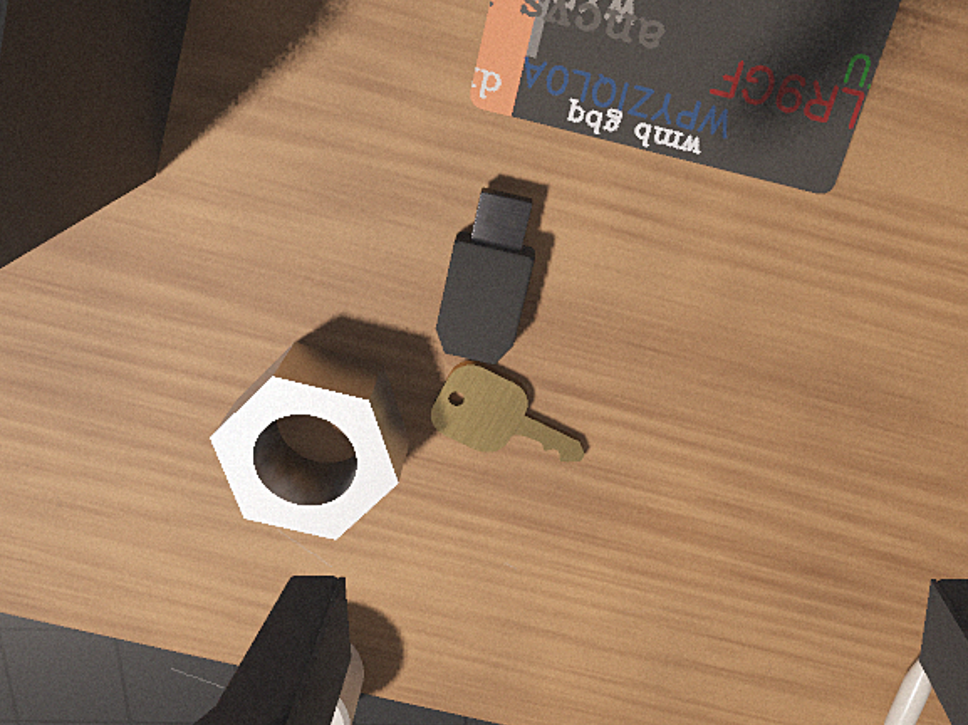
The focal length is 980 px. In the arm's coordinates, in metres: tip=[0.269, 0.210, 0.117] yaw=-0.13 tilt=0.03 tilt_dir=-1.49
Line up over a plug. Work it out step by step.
Plug: at (487, 281)
Spot straight below the gripper: (599, 305)
Offset right in the image ~ -0.025 m
Offset up in the image ~ 0.009 m
Image right, in the arm's axes = (cos(yaw), sin(yaw)) = (cos(-0.13), sin(-0.13)) = (0.992, -0.130)
Image up, in the arm's axes = (-sin(yaw), cos(yaw)) = (0.130, 0.992)
Move = offset right * image right + offset up * image up = -0.025 * (0.992, -0.130) + 0.009 * (0.130, 0.992) = (-0.024, 0.012) m
New position = tip + move = (0.269, 0.210) + (-0.024, 0.012) = (0.245, 0.222) m
Length of the move = sqrt((-0.024)**2 + 0.012**2) = 0.027 m
Lined up to begin with (within 0.02 m)? 0.027 >= 0.02, so no
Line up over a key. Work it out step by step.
Key: at (494, 413)
Spot straight below the gripper: (599, 305)
Offset right in the image ~ -0.026 m
Offset up in the image ~ -0.028 m
Image right, in the arm's axes = (cos(yaw), sin(yaw)) = (cos(-0.13), sin(-0.13)) = (0.992, -0.130)
Image up, in the arm's axes = (-sin(yaw), cos(yaw)) = (0.130, 0.992)
Move = offset right * image right + offset up * image up = -0.026 * (0.992, -0.130) + (-0.028) * (0.130, 0.992) = (-0.029, -0.024) m
New position = tip + move = (0.269, 0.210) + (-0.029, -0.024) = (0.240, 0.186) m
Length of the move = sqrt((-0.029)**2 + (-0.024)**2) = 0.038 m
Lined up to begin with (within 0.02 m)? 0.038 >= 0.02, so no
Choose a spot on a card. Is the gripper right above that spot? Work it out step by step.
Card: at (683, 26)
Spot straight below the gripper: (599, 305)
Offset right in the image ~ 0.018 m
Offset up in the image ~ 0.065 m
Image right, in the arm's axes = (cos(yaw), sin(yaw)) = (cos(-0.13), sin(-0.13)) = (0.992, -0.130)
Image up, in the arm's axes = (-sin(yaw), cos(yaw)) = (0.130, 0.992)
Move = offset right * image right + offset up * image up = 0.018 * (0.992, -0.130) + 0.065 * (0.130, 0.992) = (0.026, 0.062) m
New position = tip + move = (0.269, 0.210) + (0.026, 0.062) = (0.295, 0.272) m
Length of the move = sqrt(0.026**2 + 0.062**2) = 0.067 m
Lined up (within 0.02 m)? 0.067 >= 0.02, so no
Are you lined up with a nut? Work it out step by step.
Nut: at (296, 477)
Spot straight below the gripper: (599, 305)
Offset right in the image ~ -0.074 m
Offset up in the image ~ -0.042 m
Image right, in the arm's axes = (cos(yaw), sin(yaw)) = (cos(-0.13), sin(-0.13)) = (0.992, -0.130)
Image up, in the arm's axes = (-sin(yaw), cos(yaw)) = (0.130, 0.992)
Move = offset right * image right + offset up * image up = -0.074 * (0.992, -0.130) + (-0.042) * (0.130, 0.992) = (-0.079, -0.032) m
New position = tip + move = (0.269, 0.210) + (-0.079, -0.032) = (0.190, 0.178) m
Length of the move = sqrt((-0.079)**2 + (-0.032)**2) = 0.085 m
Lined up (within 0.02 m)? 0.085 >= 0.02, so no
